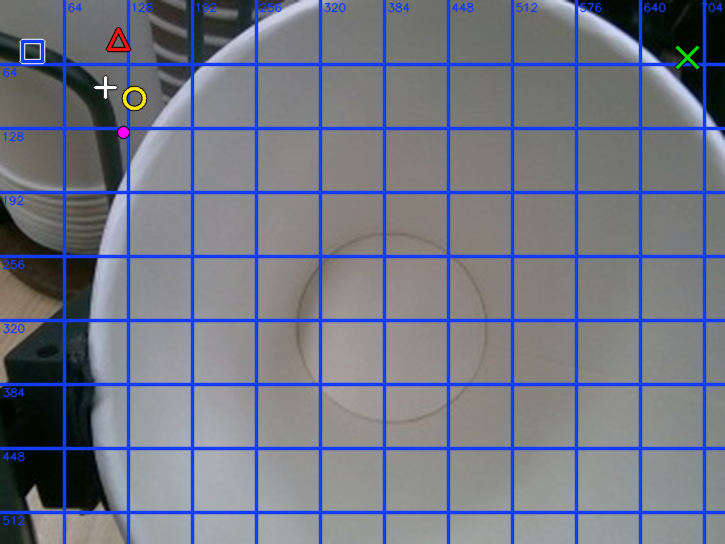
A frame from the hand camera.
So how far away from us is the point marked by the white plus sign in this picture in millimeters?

approx. 161 mm

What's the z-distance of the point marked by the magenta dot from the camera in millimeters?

approx. 177 mm

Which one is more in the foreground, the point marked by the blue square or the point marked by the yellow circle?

the point marked by the blue square

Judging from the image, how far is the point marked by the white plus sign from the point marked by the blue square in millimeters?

approx. 40 mm

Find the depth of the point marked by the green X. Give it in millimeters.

approx. 163 mm

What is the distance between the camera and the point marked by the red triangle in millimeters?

approx. 155 mm

